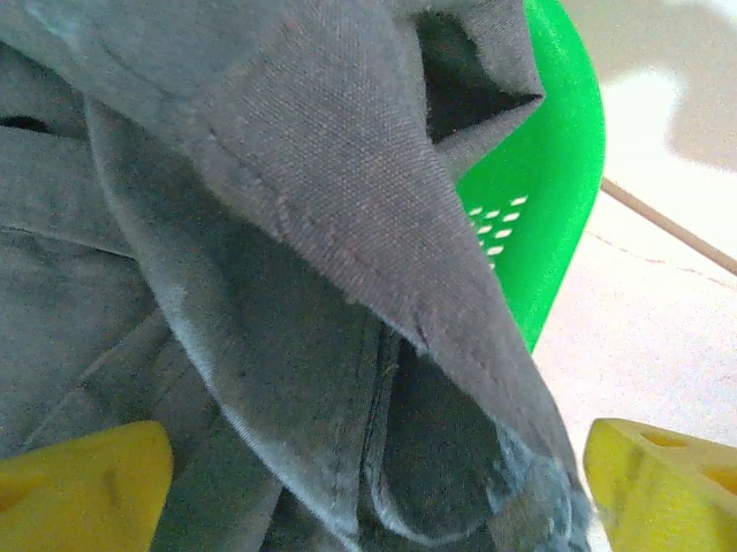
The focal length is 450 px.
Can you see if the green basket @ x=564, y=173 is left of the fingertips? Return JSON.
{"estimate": false}
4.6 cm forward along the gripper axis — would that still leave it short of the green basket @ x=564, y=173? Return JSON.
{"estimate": true}
